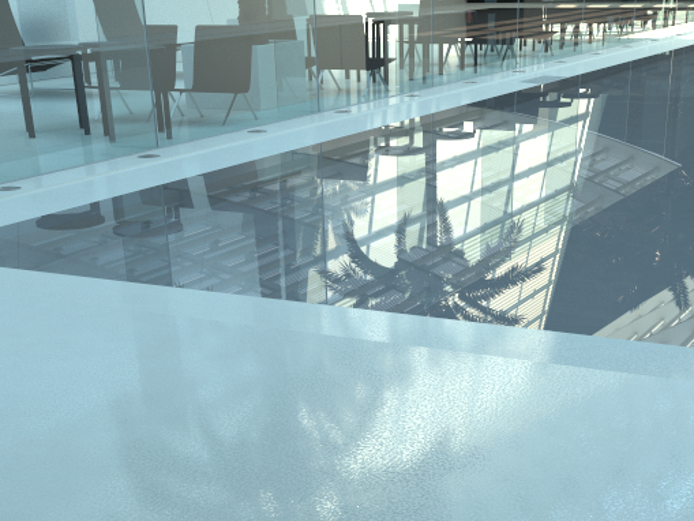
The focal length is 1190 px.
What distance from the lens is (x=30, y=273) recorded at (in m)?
6.79

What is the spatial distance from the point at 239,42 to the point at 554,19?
28.2ft

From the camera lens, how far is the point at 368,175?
32.1ft

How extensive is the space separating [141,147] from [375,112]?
11.5 ft

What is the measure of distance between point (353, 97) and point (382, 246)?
7.20 meters

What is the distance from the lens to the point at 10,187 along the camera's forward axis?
9.30 metres

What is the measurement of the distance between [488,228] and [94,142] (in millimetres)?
4110

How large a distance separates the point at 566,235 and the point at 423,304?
1.80 m

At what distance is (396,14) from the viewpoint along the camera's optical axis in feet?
49.2

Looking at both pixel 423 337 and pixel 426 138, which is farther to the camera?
pixel 426 138

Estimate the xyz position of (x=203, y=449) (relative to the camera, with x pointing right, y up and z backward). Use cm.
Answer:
(-48, -62, -399)

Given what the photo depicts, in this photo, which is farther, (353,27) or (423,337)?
(353,27)

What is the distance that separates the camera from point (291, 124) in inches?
498

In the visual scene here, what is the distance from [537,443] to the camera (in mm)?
3948

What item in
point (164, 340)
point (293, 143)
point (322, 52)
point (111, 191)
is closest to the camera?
point (164, 340)

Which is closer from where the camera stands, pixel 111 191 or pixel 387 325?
pixel 387 325

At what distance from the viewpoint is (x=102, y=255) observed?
23.6 ft

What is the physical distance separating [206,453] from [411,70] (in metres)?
11.9

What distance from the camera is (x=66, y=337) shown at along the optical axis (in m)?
5.37

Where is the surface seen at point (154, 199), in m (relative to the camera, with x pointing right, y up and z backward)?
(-1.37, 0.40, -8.96)

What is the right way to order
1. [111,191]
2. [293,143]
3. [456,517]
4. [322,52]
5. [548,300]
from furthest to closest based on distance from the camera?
[322,52] > [293,143] > [111,191] > [548,300] > [456,517]

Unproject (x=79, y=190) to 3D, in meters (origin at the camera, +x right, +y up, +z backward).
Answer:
(-1.98, 0.49, -9.34)

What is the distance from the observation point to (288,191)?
9.15m
